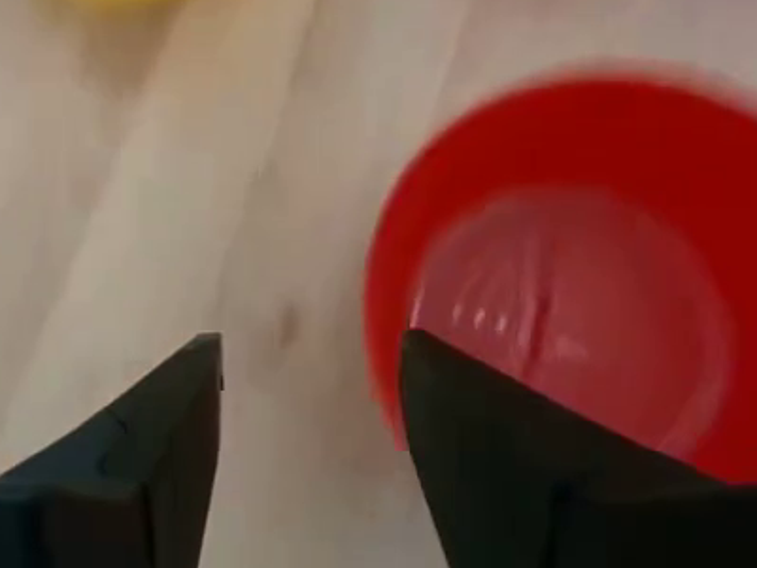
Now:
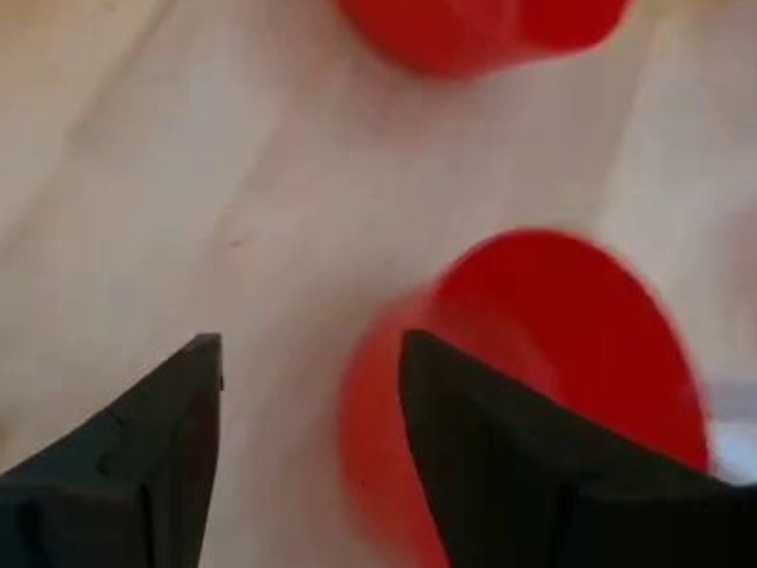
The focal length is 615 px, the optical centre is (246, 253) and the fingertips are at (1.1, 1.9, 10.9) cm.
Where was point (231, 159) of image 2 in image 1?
[432, 54]
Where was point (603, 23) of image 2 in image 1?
out of view
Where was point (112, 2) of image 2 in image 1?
out of view
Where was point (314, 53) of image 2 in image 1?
out of view
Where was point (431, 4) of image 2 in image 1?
out of view
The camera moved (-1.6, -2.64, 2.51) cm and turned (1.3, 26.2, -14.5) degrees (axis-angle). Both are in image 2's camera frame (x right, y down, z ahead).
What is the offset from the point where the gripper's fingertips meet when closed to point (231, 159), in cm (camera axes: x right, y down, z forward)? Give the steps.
In image 1: (432, 54)
Lens distortion: small
With the camera's turn undone = (432, 54) rotated by (-1.3, -26.2, 14.5) degrees = (187, 93)
Disparity in y = 93 − 159 = -66 px
Pixels from centre = 93 − 253 = -160 px
Depth = (focal length × move down − pixels from centre × move ahead) / disparity = (615 × (-2.64) − (-160) × 2.51) / (-66) = (-1623.6 − (-401.6)) / (-66) = -1222 / (-66) = 18.5 cm
Right of the camera = (x − centre x) × depth / focal length = (231 − 246) × 18.5 / 615 = -0.5 cm
Down from the camera = (y − centre y) × depth / focal length = (159 − 253) × 18.5 / 615 = -2.8 cm
From the fingertips = (right, down, depth) − fingertips = (-0.5, -2.8, 18.5) − (1.1, 1.9, 10.9) = (-1.6, -4.7, 7.6) cm
Is that point where the fingertips would close? no
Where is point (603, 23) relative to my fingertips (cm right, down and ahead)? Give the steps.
In image 1: out of view, so can't triangulate
Depth by eye ≈ 20.9 cm
Right of the camera ≈ 12.3 cm
Down from the camera ≈ -7.9 cm
From the fingertips = (right, down, depth) − fingertips = (12.3, -7.9, 20.9) − (1.1, 1.9, 10.9) = (11.2, -9.8, 10.0) cm
Is that point where the fingertips would close? no
